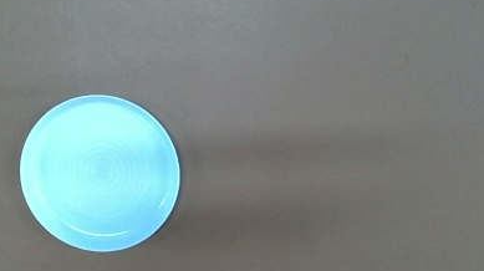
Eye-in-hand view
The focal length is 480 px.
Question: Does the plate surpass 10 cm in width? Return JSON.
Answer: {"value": true}

